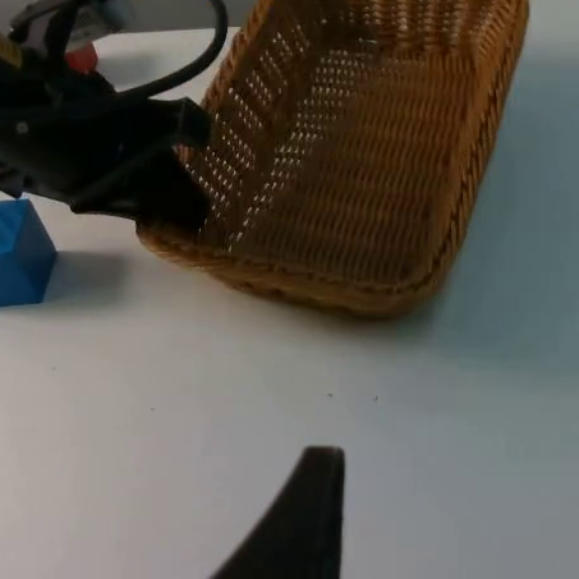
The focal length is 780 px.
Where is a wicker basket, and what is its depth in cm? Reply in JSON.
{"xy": [354, 102], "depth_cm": 62.5}
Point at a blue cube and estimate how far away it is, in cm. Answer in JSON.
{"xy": [10, 249], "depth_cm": 48.7}
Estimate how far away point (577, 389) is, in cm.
45.2
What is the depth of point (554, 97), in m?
0.63
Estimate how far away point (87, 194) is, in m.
0.43
